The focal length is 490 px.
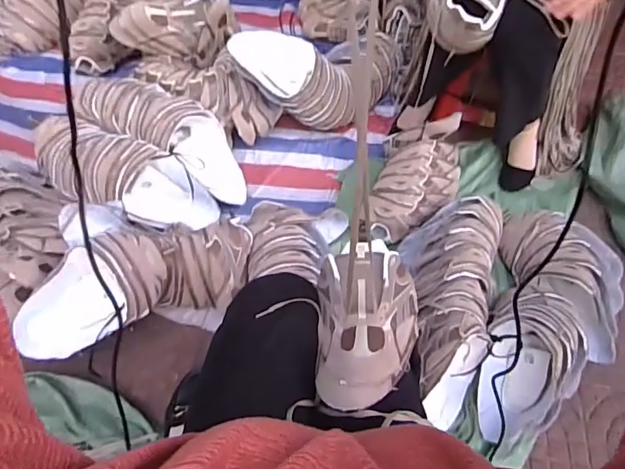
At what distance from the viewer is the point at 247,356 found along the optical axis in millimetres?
692

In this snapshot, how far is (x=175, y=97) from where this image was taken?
125.0cm

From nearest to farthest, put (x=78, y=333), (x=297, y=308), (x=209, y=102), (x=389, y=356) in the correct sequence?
(x=389, y=356) → (x=297, y=308) → (x=78, y=333) → (x=209, y=102)

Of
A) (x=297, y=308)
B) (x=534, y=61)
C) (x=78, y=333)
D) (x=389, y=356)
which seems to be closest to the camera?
(x=389, y=356)

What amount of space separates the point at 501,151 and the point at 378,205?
449mm

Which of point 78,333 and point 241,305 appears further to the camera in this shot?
point 78,333

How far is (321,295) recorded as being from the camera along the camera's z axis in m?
0.736

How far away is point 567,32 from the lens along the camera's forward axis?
41.24 inches

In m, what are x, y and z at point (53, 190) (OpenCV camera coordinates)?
(-0.582, -0.097, 1.129)

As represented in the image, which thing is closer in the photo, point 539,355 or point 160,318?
point 539,355

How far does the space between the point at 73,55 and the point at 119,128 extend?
1.481ft

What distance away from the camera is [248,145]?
135.4 centimetres

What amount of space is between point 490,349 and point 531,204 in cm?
49.1

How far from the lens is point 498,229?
3.572 feet

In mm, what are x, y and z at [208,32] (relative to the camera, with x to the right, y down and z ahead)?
(-281, -550, 1357)

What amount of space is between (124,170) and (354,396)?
782mm

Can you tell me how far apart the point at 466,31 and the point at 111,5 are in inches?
43.33

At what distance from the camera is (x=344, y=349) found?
0.635 metres

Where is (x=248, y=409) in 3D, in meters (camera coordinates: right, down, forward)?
(-0.088, 0.245, 0.678)

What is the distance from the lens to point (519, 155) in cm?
129.7

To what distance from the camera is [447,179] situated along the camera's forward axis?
4.018 ft

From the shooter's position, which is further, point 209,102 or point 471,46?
point 209,102

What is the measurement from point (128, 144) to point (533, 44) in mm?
912
